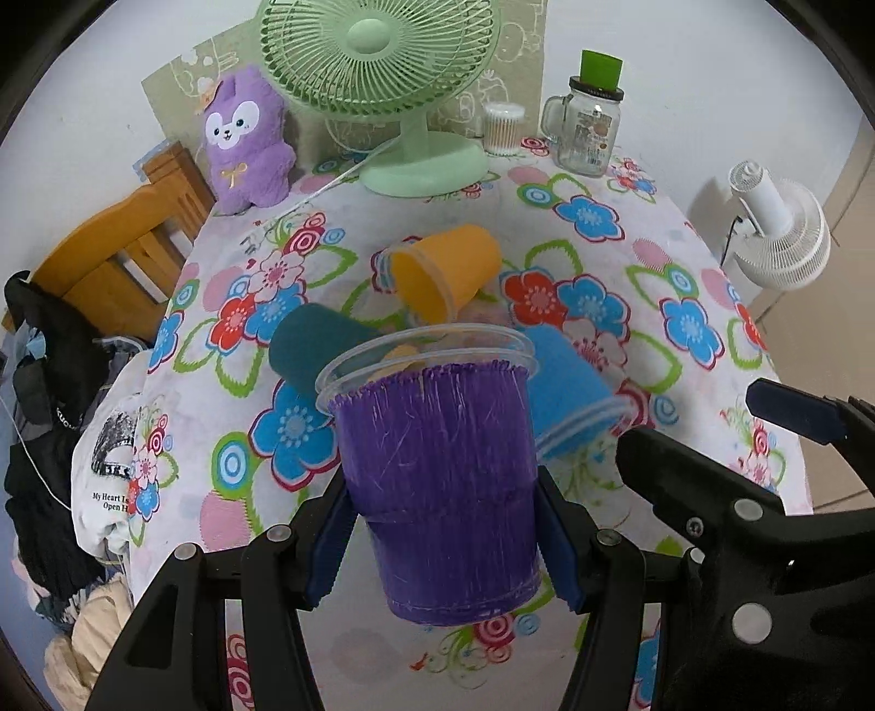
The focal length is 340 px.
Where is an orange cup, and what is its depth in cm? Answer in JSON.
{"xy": [438, 272], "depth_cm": 22.0}
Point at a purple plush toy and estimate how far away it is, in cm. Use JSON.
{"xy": [250, 156], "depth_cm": 31.6}
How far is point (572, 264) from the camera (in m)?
0.302
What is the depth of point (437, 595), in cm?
8.0
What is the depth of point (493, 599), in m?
0.079
